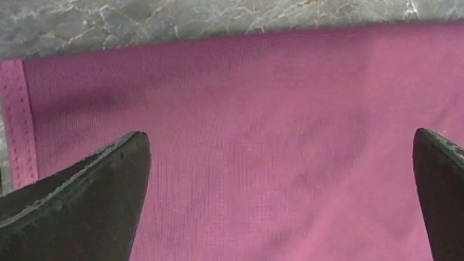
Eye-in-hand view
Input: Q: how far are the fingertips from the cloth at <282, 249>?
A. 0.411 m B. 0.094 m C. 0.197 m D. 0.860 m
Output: B. 0.094 m
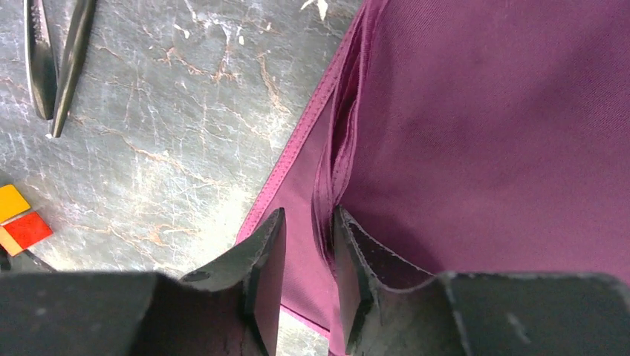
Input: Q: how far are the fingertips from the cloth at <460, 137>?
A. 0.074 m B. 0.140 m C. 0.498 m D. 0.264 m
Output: A. 0.074 m
